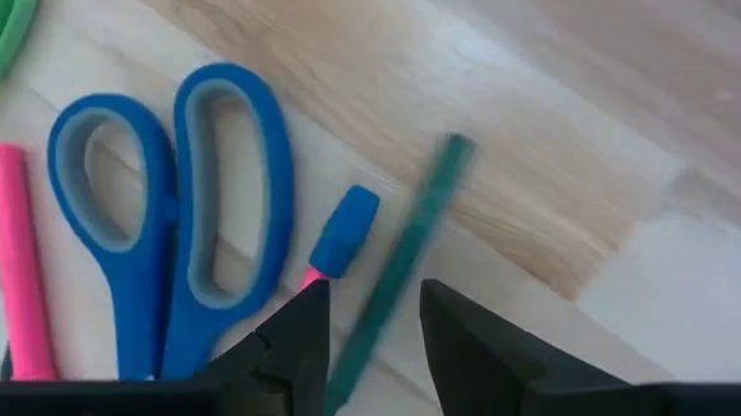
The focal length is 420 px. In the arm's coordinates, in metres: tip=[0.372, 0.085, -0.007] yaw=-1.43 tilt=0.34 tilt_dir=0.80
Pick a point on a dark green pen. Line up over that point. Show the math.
Dark green pen: at (394, 280)
Where the gripper would land: (380, 289)
Gap right in the image ≈ 0.003 m
Gap up in the image ≈ 0.003 m
Image right, in the arm's axes = (cos(yaw), sin(yaw)) = (cos(-1.43), sin(-1.43)) = (0.140, -0.990)
Image up, in the arm's axes = (-sin(yaw), cos(yaw)) = (0.990, 0.140)
Move = gap right × image right + gap up × image up = 0.003 × (0.140, -0.990) + 0.003 × (0.990, 0.140) = (0.003, -0.003) m
Target = tip + move = (0.372, 0.085) + (0.003, -0.003) = (0.375, 0.082) m
Length of the move = √(0.003² + (-0.003)²) = 0.004 m
Already lined up (within 0.02 m)? 0.004 < 0.02, so yes
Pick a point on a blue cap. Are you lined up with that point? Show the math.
Blue cap: at (343, 233)
Where the gripper would land: (380, 289)
Gap right in the image ≈ -0.010 m
Gap up in the image ≈ 0.017 m
Image right, in the arm's axes = (cos(yaw), sin(yaw)) = (cos(-1.43), sin(-1.43)) = (0.140, -0.990)
Image up, in the arm's axes = (-sin(yaw), cos(yaw)) = (0.990, 0.140)
Move = gap right × image right + gap up × image up = -0.010 × (0.140, -0.990) + 0.017 × (0.990, 0.140) = (0.015, 0.012) m
Target = tip + move = (0.372, 0.085) + (0.015, 0.012) = (0.387, 0.097) m
Length of the move = √(0.015² + 0.012²) = 0.019 m
Lined up (within 0.02 m)? 0.019 < 0.02, so yes
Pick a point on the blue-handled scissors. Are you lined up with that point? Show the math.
Blue-handled scissors: at (171, 223)
Where the gripper would land: (380, 289)
Gap right in the image ≈ -0.060 m
Gap up in the image ≈ 0.018 m
Image right, in the arm's axes = (cos(yaw), sin(yaw)) = (cos(-1.43), sin(-1.43)) = (0.140, -0.990)
Image up, in the arm's axes = (-sin(yaw), cos(yaw)) = (0.990, 0.140)
Move = gap right × image right + gap up × image up = -0.060 × (0.140, -0.990) + 0.018 × (0.990, 0.140) = (0.009, 0.062) m
Target = tip + move = (0.372, 0.085) + (0.009, 0.062) = (0.381, 0.147) m
Length of the move = √(0.009² + 0.062²) = 0.063 m
Lined up (within 0.02 m)? 0.063 ≥ 0.02, so no
